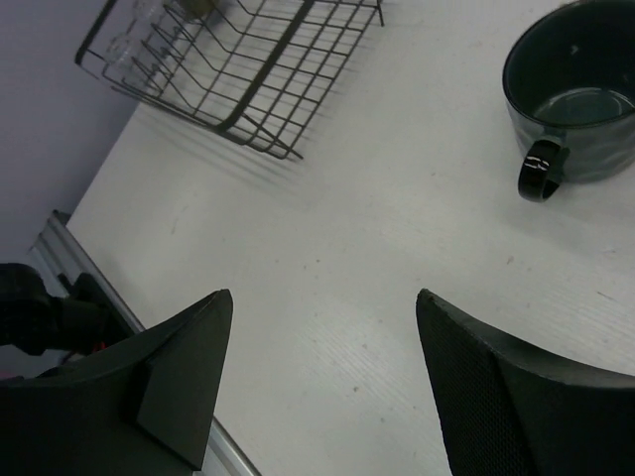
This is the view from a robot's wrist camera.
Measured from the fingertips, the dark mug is 256 mm away.
